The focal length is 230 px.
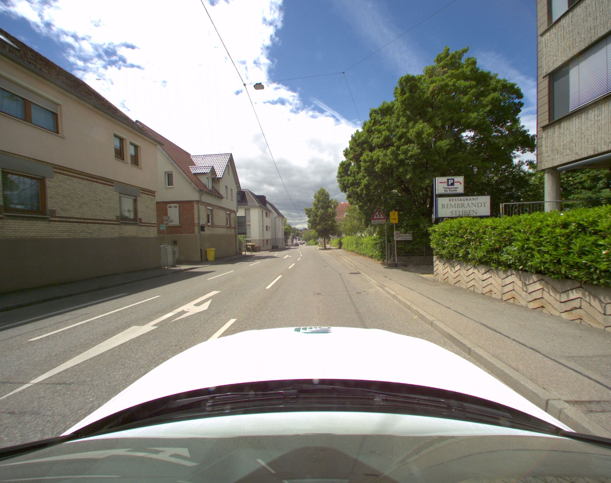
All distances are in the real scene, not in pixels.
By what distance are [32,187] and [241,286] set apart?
851 cm

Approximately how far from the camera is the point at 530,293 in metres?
4.38

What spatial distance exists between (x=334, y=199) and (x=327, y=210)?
226cm

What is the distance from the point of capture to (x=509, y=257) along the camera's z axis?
4.77m

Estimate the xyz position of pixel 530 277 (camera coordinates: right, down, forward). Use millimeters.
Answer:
(4224, 700, 4374)

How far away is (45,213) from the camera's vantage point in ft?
27.8

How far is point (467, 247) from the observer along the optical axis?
6027 mm

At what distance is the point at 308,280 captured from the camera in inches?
354

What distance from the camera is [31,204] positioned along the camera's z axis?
27.4ft

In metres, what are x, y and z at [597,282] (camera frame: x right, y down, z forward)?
(4.15, 0.60, 3.29)

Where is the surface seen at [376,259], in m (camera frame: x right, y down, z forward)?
(4.60, 1.33, 15.79)

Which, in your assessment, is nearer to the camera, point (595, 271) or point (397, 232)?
point (595, 271)

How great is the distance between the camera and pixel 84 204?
978cm

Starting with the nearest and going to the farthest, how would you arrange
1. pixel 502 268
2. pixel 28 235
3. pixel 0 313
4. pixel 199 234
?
1. pixel 502 268
2. pixel 0 313
3. pixel 28 235
4. pixel 199 234

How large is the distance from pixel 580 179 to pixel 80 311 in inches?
862

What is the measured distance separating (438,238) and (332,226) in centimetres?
3359

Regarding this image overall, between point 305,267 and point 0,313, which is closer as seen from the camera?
point 0,313

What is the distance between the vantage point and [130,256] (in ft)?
39.3

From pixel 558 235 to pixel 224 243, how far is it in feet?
80.0

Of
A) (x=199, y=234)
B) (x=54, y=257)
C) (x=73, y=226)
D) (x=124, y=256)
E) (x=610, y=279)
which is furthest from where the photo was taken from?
(x=199, y=234)

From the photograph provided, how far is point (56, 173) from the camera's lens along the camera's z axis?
8.81 meters

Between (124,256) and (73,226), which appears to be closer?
(73,226)

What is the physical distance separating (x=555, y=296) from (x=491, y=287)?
1.45m
